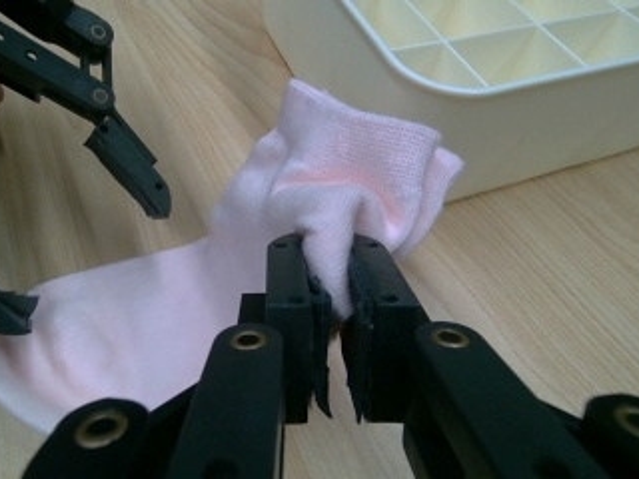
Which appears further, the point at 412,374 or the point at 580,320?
the point at 580,320

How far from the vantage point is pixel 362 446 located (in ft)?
0.512

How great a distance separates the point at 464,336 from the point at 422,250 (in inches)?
5.42

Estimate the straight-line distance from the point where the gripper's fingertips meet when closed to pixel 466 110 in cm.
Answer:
8.5

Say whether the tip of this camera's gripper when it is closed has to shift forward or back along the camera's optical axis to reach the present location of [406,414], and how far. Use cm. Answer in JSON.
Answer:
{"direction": "back", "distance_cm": 3.5}

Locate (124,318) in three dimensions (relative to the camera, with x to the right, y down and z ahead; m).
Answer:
(-0.078, 0.032, 0.168)

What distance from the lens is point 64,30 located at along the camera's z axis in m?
0.141

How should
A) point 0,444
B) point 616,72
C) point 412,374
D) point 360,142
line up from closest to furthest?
point 412,374, point 360,142, point 0,444, point 616,72

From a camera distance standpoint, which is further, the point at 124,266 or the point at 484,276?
the point at 484,276

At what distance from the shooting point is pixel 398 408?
7.9cm

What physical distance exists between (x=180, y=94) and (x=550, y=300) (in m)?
0.219

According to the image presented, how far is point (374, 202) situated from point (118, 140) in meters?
0.101

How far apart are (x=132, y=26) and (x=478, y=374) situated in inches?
12.07

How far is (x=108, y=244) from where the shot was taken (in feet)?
0.612

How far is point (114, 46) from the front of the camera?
265 millimetres

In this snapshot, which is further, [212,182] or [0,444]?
[212,182]

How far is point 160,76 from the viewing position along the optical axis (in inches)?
9.97

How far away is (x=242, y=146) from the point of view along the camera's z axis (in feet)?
0.749

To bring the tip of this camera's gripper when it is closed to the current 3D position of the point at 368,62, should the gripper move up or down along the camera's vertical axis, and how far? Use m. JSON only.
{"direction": "up", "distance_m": 0.075}

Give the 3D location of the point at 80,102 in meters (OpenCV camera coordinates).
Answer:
(-0.083, -0.048, 0.145)

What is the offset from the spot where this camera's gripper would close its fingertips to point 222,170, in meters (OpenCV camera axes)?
(-0.049, -0.042, 0.105)

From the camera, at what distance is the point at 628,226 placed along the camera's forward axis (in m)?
0.230

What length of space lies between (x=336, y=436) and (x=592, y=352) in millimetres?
114

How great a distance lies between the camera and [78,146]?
216mm

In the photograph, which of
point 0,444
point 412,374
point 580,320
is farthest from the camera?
point 580,320

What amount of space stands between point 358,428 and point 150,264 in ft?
0.350

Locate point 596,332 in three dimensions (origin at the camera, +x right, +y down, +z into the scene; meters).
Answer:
(0.117, 0.040, 0.194)
